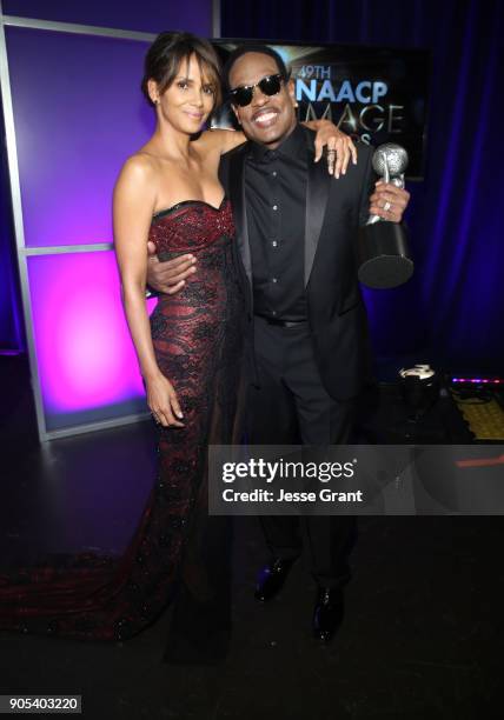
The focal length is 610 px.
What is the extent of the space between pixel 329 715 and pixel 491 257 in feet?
13.1

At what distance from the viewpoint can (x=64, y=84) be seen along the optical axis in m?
3.28

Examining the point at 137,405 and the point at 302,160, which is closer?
the point at 302,160

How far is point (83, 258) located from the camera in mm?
3572

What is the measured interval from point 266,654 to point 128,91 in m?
3.00

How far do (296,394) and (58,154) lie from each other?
217 centimetres

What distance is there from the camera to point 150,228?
187 centimetres

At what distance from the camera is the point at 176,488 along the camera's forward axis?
210 cm

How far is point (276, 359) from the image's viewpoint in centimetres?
202

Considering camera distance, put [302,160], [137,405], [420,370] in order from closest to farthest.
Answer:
[302,160], [420,370], [137,405]

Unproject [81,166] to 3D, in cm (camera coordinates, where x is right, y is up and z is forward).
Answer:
(-96, 109, 346)

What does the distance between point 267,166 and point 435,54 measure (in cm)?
336

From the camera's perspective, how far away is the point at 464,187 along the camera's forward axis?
4793mm

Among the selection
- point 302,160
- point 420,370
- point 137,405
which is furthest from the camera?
point 137,405

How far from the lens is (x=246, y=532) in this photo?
9.00 ft

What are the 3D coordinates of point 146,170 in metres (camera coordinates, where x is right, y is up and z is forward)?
(-0.31, 0.56, 1.80)

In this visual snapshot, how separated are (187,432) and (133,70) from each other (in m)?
2.41

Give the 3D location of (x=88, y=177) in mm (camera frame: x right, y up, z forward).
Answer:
(-932, 1047, 3506)

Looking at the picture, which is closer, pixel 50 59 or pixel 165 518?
pixel 165 518

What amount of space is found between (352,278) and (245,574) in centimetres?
128

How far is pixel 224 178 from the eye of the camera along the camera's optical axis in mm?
1988

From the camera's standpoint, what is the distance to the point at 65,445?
3621 mm

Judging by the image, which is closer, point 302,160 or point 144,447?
point 302,160
